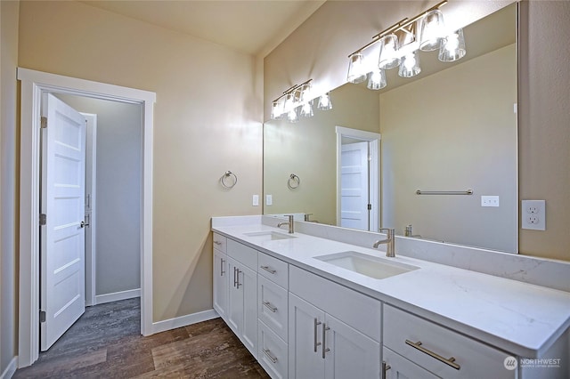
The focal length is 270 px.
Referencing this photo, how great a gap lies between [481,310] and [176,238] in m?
2.30

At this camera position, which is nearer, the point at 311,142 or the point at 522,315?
the point at 522,315

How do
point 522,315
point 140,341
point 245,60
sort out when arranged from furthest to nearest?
point 245,60 → point 140,341 → point 522,315

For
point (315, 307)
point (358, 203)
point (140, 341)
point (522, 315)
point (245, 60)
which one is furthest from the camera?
point (245, 60)

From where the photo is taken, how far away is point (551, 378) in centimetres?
78

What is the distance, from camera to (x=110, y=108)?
3037 millimetres

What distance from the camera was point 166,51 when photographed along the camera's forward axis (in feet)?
8.03

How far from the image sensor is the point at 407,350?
88 cm

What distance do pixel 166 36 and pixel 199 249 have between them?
1.98m

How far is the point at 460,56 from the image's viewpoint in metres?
1.32

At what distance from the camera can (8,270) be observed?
1.80 meters

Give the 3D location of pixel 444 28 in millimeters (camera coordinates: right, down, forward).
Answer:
(786, -791, 1331)

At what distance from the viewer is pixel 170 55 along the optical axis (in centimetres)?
247

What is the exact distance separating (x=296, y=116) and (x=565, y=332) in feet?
6.83

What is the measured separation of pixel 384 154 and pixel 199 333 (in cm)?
213

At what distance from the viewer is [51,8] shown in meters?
2.00

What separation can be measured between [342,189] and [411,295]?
3.85 feet

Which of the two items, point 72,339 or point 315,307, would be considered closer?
point 315,307

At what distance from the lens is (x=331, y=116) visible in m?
2.13

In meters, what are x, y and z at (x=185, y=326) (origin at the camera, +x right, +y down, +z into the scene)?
(-0.91, 1.25, 2.48)

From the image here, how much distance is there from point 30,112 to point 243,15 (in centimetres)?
175

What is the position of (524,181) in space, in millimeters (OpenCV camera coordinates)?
(970, -34, 1098)
